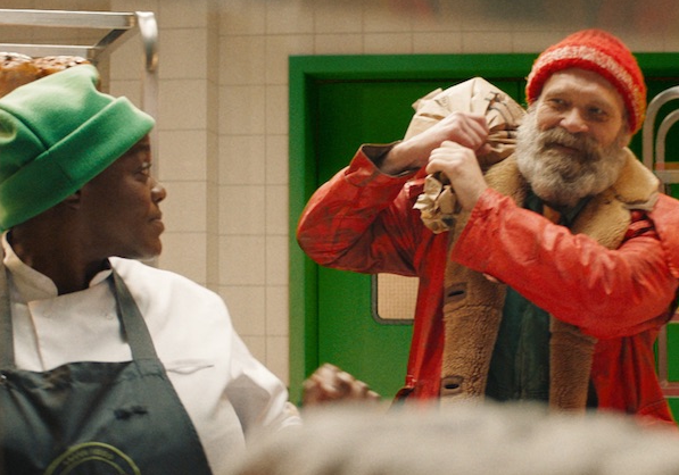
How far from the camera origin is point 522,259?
3.60 feet

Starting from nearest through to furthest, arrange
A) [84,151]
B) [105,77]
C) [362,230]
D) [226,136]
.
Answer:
[84,151] < [362,230] < [105,77] < [226,136]

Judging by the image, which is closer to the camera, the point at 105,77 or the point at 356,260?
the point at 356,260

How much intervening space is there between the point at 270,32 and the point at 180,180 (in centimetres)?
71

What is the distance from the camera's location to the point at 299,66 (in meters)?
3.83

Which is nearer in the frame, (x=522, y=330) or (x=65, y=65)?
(x=522, y=330)

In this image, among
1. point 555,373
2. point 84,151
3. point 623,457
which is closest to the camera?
point 623,457

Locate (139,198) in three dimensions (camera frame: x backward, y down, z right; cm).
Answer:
(-106, -4, -22)

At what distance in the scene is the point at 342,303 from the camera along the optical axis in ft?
12.9

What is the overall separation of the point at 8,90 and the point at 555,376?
95cm

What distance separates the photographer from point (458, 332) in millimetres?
1236

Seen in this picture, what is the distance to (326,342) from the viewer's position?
3.94 metres

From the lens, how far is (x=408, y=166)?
4.30ft

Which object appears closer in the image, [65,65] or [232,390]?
[232,390]

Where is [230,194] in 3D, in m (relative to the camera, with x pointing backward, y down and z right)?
(-3.84, -0.17, -0.44)

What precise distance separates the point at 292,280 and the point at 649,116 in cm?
161

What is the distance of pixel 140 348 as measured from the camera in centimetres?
100

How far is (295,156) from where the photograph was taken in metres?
3.80

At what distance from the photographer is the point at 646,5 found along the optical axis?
509mm

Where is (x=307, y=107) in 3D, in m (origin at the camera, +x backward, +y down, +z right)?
(-3.90, -0.54, -0.13)

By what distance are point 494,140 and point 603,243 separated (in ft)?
0.95

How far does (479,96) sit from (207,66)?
98.8 inches

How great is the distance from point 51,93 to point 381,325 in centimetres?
301
